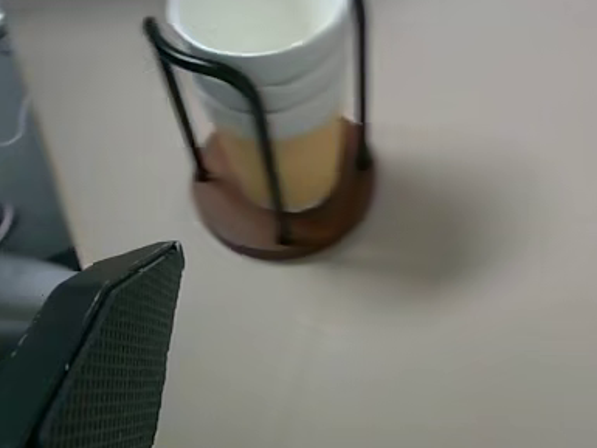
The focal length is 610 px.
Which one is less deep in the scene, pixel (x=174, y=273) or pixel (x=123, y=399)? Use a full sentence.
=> In the depth comparison of pixel (x=174, y=273) and pixel (x=123, y=399), the closer one is pixel (x=123, y=399).
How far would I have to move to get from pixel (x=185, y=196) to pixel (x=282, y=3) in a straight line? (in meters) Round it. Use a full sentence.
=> Going straight from pixel (x=185, y=196) to pixel (x=282, y=3) covers 0.13 metres.
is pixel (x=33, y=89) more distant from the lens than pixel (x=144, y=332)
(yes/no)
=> yes
